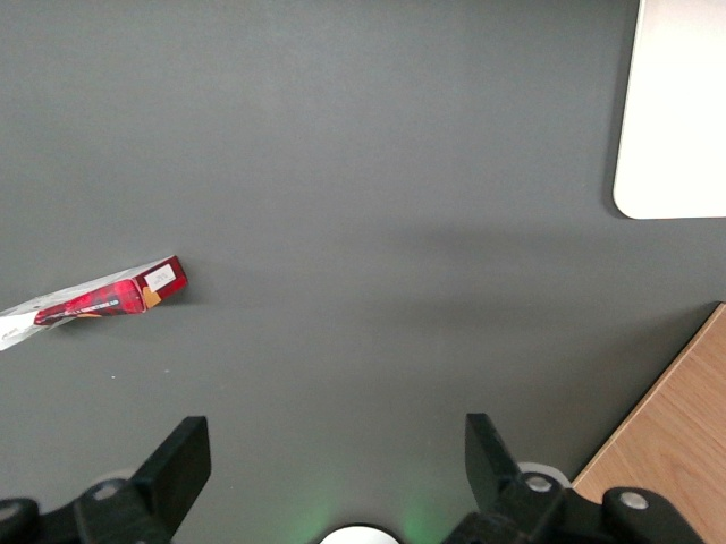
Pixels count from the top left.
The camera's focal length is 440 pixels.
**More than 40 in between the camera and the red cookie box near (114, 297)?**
no

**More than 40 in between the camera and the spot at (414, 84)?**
no

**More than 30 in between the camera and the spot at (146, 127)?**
no

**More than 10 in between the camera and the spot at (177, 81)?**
yes

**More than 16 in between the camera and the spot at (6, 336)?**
yes

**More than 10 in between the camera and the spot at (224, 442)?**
yes

